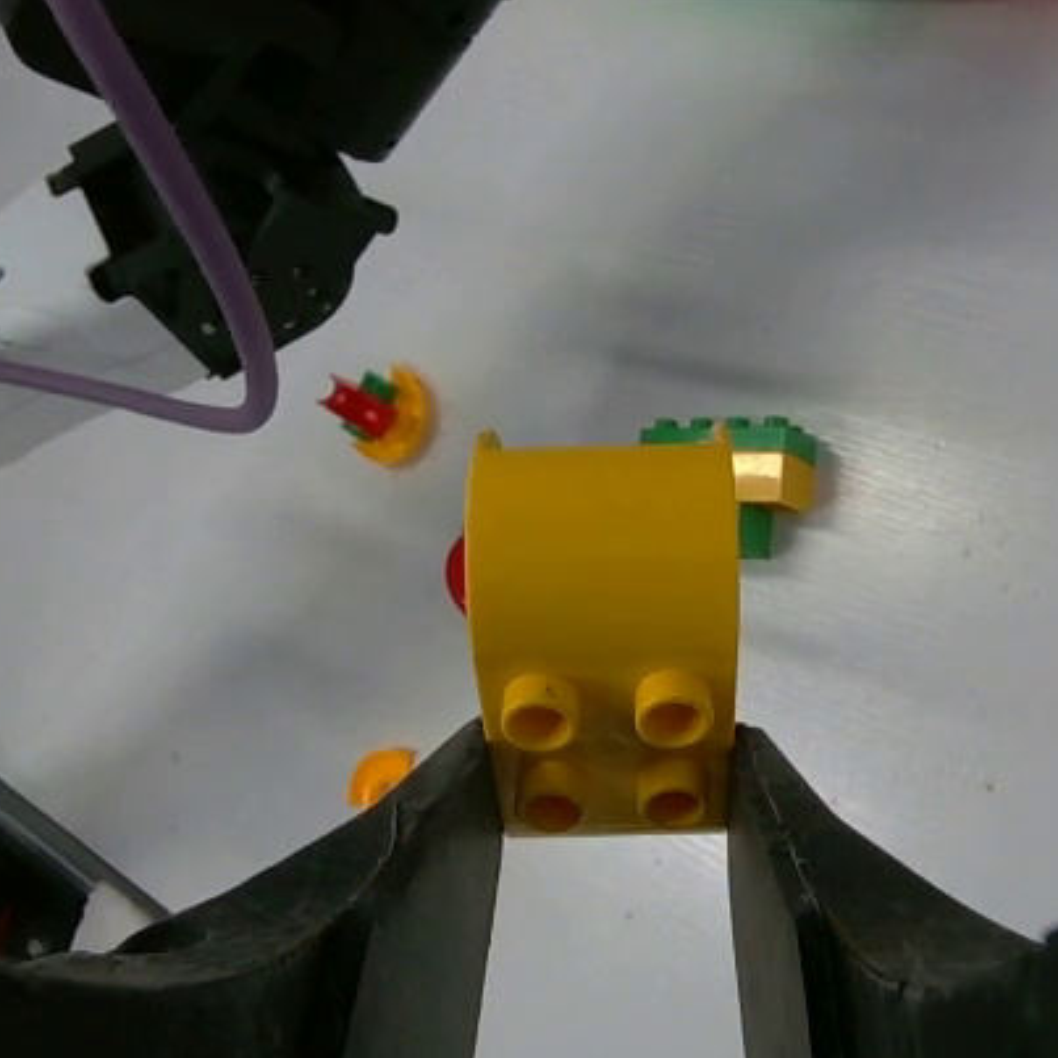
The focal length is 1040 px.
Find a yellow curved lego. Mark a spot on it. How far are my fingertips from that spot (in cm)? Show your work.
Where the fingertips would meet: at (614, 748), depth ≈ 14.9 cm
Yellow curved lego: at (605, 560), depth ≈ 11.9 cm
Ahead = object depth − fingertip depth = 11.9 − 14.9 = -3.0 cm
Right of the fingertips ≈ 0.0 cm
Down from the fingertips ≈ -2.5 cm
Distance = √(ahead² + right² + down²) = √((-3.0)² + 0.0² + (-2.5)²) = 3.9 cm
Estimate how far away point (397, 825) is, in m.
0.102
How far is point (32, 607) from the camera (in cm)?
67.5
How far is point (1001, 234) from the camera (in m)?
0.379
